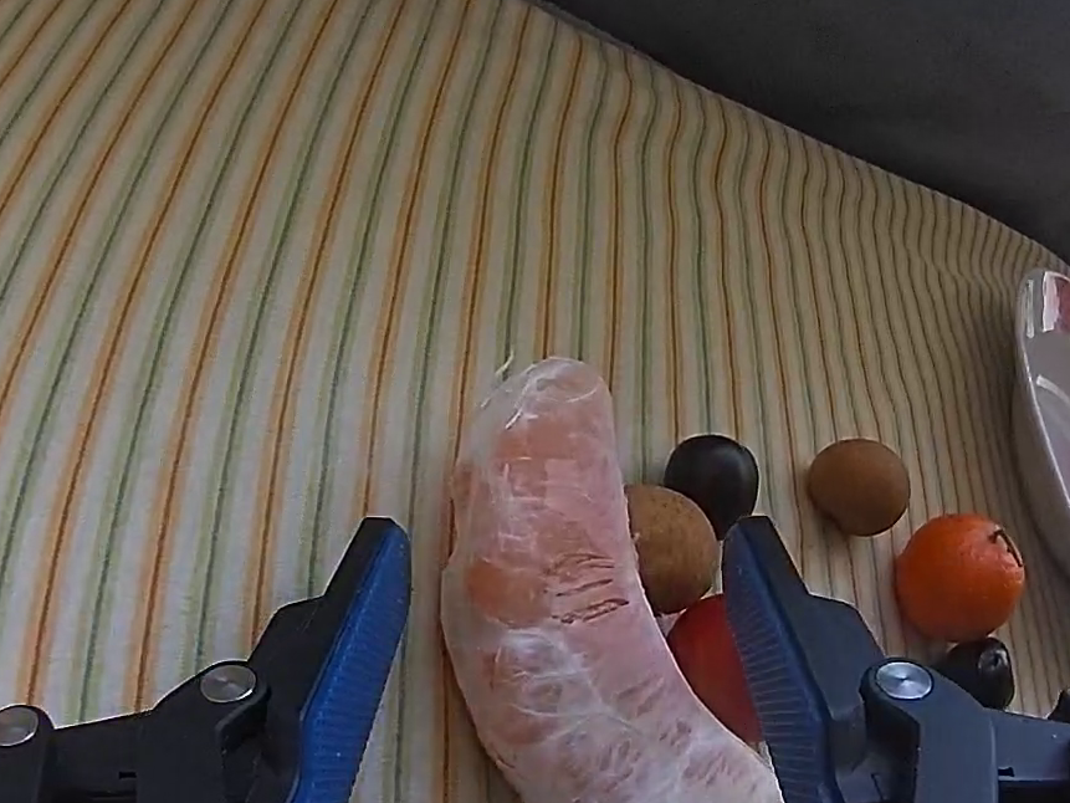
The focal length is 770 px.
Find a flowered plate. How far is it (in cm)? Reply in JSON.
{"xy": [1058, 369], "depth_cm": 28.6}
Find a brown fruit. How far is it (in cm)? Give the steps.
Location: (672, 550)
Edges: (665, 488), (689, 607)
Size in pixels = √((689 − 665)² + (607 − 488)²) = 121 px
True size ≈ 2.4 cm
Depth = focal length × true size / size in pixels = 770 × 2.4 / 121 = 15.3 cm
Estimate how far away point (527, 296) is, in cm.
17.8
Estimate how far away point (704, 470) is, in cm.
16.0
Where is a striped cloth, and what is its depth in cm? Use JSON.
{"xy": [26, 208], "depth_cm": 12.6}
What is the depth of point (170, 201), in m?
0.14
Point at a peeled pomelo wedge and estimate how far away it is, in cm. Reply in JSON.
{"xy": [585, 630], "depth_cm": 12.2}
